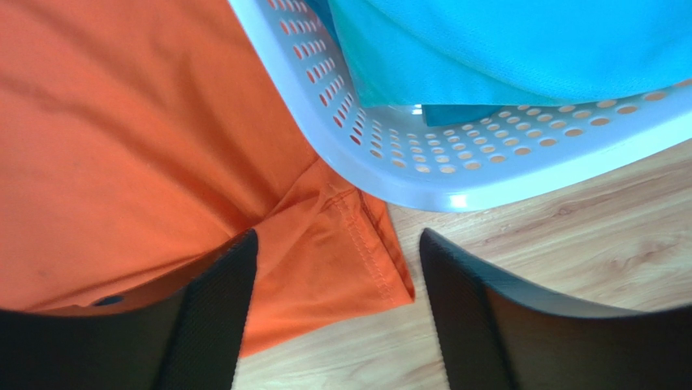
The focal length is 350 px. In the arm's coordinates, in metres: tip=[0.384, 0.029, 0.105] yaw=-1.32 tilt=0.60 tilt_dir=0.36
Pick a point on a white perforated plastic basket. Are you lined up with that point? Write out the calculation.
White perforated plastic basket: at (423, 174)
Where the gripper would land if lowered straight down: (351, 179)
Error right in the picture ≈ 0.036 m
Error up in the picture ≈ 0.023 m
Picture right, in the arm's axes = (cos(yaw), sin(yaw)) = (cos(-1.32), sin(-1.32)) = (0.248, -0.969)
Picture up, in the arm's axes = (-sin(yaw), cos(yaw)) = (0.969, 0.248)
Move = error right × picture right + error up × picture up = 0.036 × (0.248, -0.969) + 0.023 × (0.969, 0.248) = (0.031, -0.029) m
New position = tip + move = (0.384, 0.029) + (0.031, -0.029) = (0.415, 0.000) m
Length of the move = √(0.031² + (-0.029)²) = 0.042 m
Lined up (within 0.02 m)? 0.042 ≥ 0.02, so no
